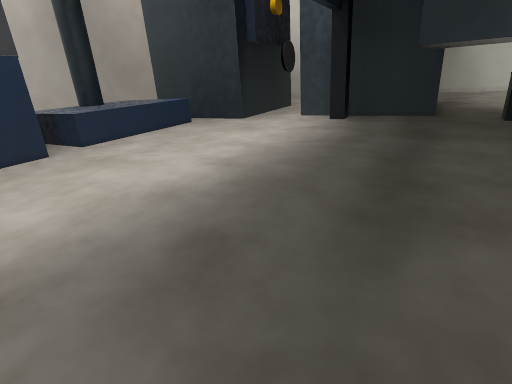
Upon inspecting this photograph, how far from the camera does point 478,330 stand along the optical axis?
0.36 meters

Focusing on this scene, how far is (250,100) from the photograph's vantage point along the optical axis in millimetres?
2421

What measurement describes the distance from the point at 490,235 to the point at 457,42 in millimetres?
1052

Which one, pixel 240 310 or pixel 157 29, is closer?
pixel 240 310

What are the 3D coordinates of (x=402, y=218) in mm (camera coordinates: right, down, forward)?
(312, 56, 642)

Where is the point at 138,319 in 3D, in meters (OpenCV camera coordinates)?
(-0.161, 0.175, 0.414)

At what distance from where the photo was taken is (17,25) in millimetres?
2462

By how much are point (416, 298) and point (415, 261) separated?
0.312 ft

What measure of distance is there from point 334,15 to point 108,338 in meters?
2.02

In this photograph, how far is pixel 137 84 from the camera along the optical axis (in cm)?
351.3

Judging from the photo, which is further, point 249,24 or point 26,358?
point 249,24

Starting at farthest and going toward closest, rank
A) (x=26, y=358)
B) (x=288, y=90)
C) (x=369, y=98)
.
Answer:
(x=288, y=90)
(x=369, y=98)
(x=26, y=358)

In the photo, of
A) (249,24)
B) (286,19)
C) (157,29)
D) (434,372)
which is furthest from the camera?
(286,19)

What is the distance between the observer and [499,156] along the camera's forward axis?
101.2 cm

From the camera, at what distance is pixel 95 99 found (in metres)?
2.13

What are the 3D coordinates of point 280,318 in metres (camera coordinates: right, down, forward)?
(0.032, 0.168, 0.400)

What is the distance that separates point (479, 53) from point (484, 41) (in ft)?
7.89

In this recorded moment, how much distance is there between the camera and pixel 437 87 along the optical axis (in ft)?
6.04

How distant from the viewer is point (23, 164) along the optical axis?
1351 millimetres

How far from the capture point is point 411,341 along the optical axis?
35.4cm

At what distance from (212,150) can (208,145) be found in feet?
0.40

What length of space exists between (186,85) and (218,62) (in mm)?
382

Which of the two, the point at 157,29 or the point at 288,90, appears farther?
the point at 288,90
